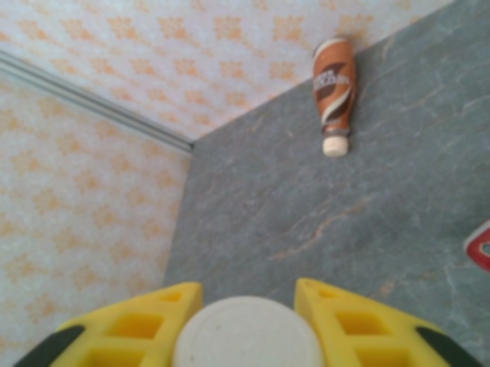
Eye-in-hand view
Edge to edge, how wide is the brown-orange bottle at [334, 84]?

52 millimeters

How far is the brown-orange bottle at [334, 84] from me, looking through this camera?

401 millimeters

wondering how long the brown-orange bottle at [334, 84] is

168 millimeters

